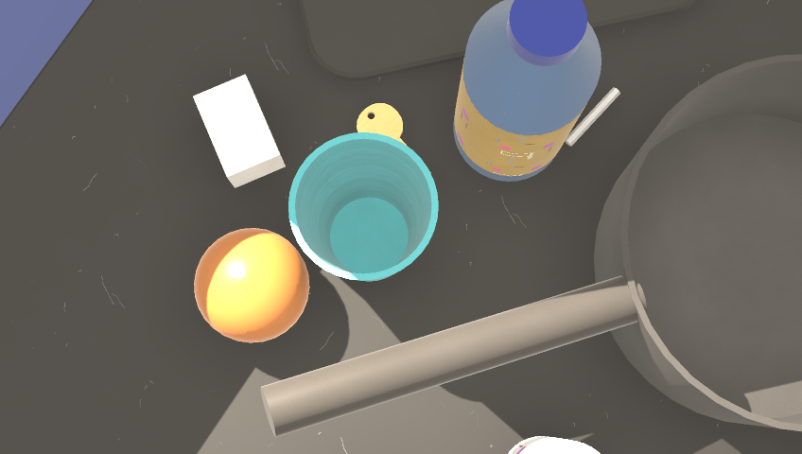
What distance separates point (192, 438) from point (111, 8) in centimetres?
23.3

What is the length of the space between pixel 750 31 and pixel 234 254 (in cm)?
30.0

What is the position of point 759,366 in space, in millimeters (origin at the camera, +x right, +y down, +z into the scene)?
(183, 71, 626)

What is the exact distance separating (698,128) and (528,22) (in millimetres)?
207

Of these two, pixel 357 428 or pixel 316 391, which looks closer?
pixel 316 391

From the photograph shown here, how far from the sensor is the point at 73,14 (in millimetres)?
1129

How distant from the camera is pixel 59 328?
0.634 m

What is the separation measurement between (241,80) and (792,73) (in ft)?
0.880

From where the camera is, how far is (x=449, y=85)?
0.653 m

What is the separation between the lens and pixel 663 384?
597mm

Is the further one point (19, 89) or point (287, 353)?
point (19, 89)

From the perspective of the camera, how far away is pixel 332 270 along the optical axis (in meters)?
0.539

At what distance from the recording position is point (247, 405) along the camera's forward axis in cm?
62.7

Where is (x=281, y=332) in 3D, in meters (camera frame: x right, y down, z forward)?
(-0.059, 0.052, 0.601)

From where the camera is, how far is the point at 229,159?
2.017 ft

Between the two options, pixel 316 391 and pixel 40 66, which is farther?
pixel 40 66

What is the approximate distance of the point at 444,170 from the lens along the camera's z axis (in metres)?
0.646
